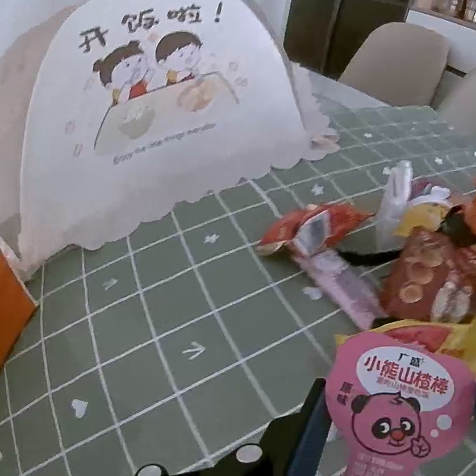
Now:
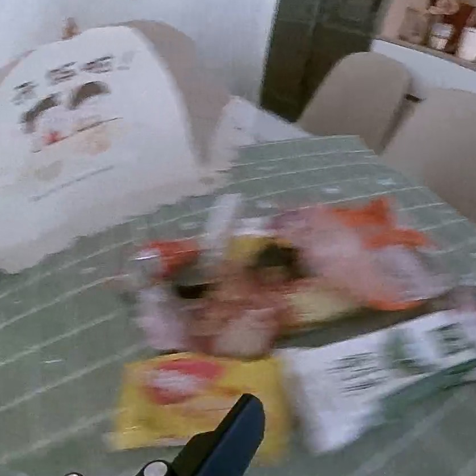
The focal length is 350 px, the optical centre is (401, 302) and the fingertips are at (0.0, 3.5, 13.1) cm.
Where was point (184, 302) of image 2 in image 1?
[360, 269]
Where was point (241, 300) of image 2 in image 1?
[441, 265]
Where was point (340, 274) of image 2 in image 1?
out of view
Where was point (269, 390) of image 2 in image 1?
out of view
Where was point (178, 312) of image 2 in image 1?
[359, 280]
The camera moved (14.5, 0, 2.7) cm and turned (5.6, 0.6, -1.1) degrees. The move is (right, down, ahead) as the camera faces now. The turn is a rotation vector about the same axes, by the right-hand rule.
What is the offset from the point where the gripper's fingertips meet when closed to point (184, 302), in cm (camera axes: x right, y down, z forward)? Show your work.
In image 1: (360, 269)
Lens distortion: too large to triangulate
Estimated depth ~ 25.0 cm
Right of the camera ~ -18.1 cm
Down from the camera ~ 0.0 cm
From the fingertips = (right, down, depth) - fingertips = (-18.1, 0.0, 25.0) - (0.0, 3.5, 13.1) = (-18.1, -3.5, 11.9) cm
Between the fingers? no
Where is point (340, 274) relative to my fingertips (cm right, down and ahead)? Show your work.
In image 1: out of view, so can't triangulate
Estimated depth ~ 25.2 cm
Right of the camera = (x - centre x) * depth / focal length = (340 - 401) * 25.2 / 350 = -4.4 cm
Down from the camera = (y - centre y) * depth / focal length = (274 - 302) * 25.2 / 350 = -2.0 cm
From the fingertips = (right, down, depth) - fingertips = (-4.4, -2.0, 25.2) - (0.0, 3.5, 13.1) = (-4.4, -5.5, 12.1) cm
Between the fingers? no
